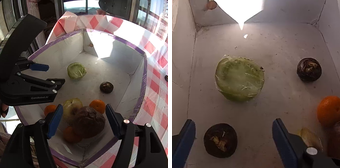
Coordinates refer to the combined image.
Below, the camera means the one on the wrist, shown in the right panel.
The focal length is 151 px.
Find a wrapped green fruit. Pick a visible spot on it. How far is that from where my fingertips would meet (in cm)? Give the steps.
Where the fingertips would meet: pixel (234, 124), depth ≈ 13.1 cm
Wrapped green fruit: pixel (239, 78), depth ≈ 18.2 cm
Ahead = object depth - fingertip depth = 18.2 - 13.1 = 5.1 cm
Right of the fingertips ≈ 0.7 cm
Down from the fingertips ≈ -4.3 cm
Straight-line distance = √(ahead² + right² + down²) = √(5.1² + 0.7² + (-4.3)²) = 6.7 cm
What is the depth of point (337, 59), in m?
0.209
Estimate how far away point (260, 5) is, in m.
0.234
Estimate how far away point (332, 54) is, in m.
0.220
